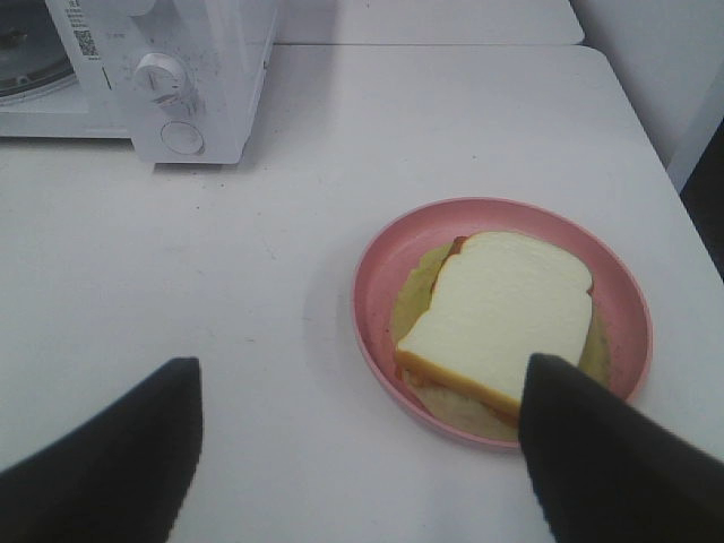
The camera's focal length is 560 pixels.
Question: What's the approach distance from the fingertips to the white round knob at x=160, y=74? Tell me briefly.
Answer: Close to 14.0 inches.

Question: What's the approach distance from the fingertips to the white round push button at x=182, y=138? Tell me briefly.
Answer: Close to 15.9 inches.

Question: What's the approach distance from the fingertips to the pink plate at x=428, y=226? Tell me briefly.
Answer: Close to 13.3 inches.

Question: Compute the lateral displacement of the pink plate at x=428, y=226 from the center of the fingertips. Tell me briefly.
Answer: Something like 2.4 inches right.

